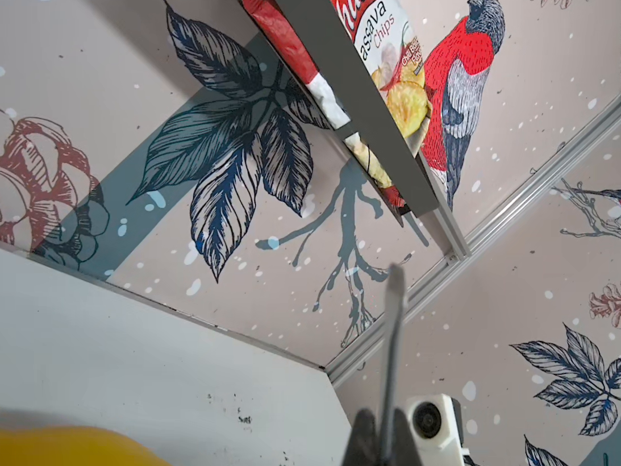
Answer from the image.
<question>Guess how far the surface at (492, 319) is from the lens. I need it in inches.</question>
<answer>31.2 in</answer>
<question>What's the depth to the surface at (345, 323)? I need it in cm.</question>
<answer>88.7 cm</answer>
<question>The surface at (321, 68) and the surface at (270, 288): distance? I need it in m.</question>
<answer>0.460 m</answer>
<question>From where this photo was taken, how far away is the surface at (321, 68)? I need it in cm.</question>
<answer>32.3 cm</answer>
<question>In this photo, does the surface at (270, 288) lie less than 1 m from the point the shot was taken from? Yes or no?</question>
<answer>yes</answer>
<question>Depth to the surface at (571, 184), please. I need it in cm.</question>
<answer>80.1 cm</answer>
